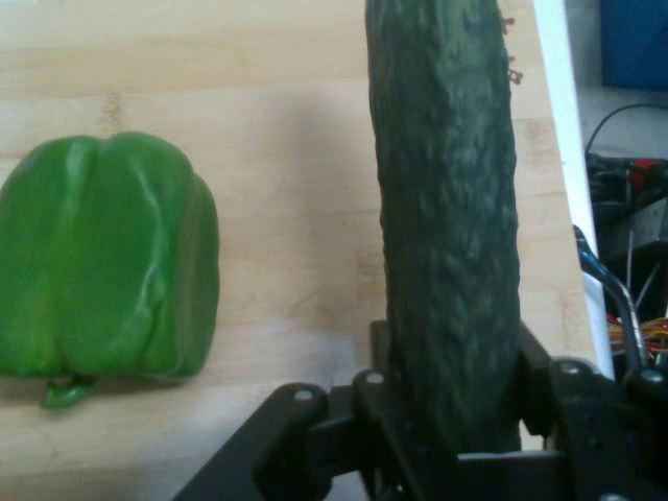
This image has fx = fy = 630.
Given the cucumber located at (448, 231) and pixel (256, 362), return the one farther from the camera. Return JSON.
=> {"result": "pixel (256, 362)"}
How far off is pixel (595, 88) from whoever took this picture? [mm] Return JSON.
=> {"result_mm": 872}
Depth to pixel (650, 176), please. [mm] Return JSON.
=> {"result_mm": 642}
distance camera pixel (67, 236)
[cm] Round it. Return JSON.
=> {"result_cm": 18}
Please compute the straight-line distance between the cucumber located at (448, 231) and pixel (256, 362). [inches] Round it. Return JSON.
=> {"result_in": 5}
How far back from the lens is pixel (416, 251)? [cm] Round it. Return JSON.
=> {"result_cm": 14}
